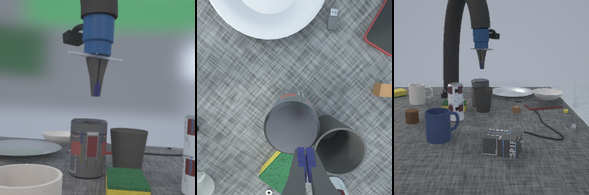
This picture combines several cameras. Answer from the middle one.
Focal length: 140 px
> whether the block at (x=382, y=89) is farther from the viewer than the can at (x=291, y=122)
yes
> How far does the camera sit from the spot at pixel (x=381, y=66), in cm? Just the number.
27.0
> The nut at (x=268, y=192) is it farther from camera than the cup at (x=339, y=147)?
yes
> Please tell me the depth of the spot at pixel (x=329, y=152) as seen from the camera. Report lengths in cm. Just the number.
25.4
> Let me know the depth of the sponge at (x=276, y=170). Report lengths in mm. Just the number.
275
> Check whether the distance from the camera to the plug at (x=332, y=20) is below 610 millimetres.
yes
